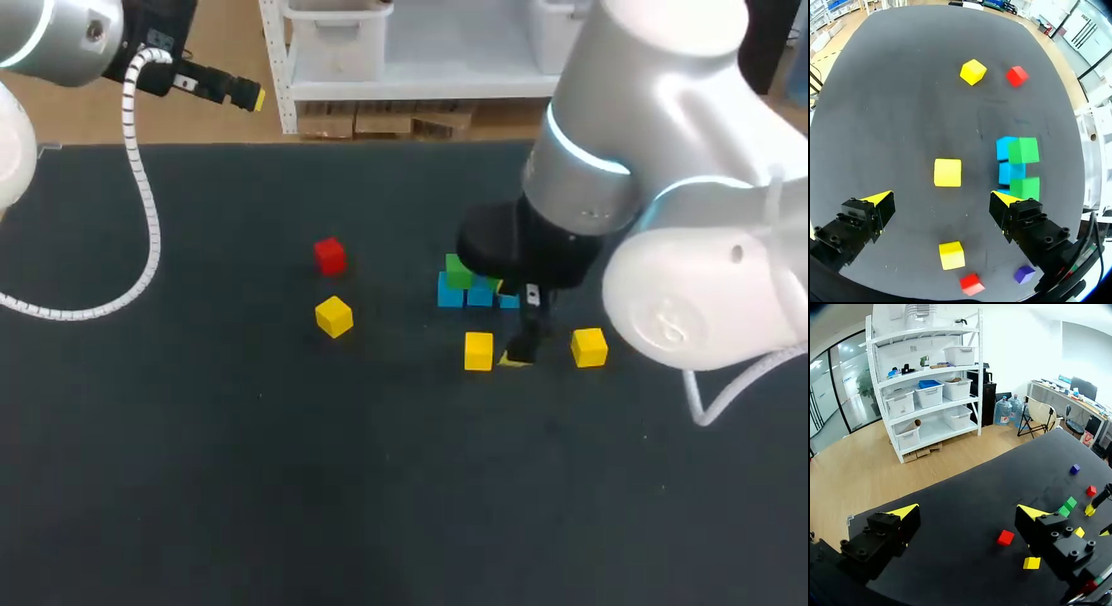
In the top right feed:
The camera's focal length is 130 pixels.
**Question:** Which is the far one, pixel (998,66) or pixel (929,255)?
**Answer:** pixel (998,66)

**Question:** Camera distance of pixel (1054,103), in cm? Number only.
**Answer:** 25.6

**Question:** what depth is pixel (962,56) at
Report lengths in cm. Number only.
**Answer:** 22.0

**Question:** Report the point-to-point distance between pixel (1054,103) and pixel (998,66). Report lengths in cm. Number only.
**Answer:** 16.6

**Question:** camera to pixel (985,245) distance pls
Report lengths in cm. Number only.
**Answer:** 16.8

**Question:** How far does pixel (1022,209) lie from the point of view of this shot, in cm? Number only.
**Answer:** 7.1

**Question:** Given 10 cm, is pixel (853,114) nearer the camera than that? Answer yes or no.
**Answer:** no

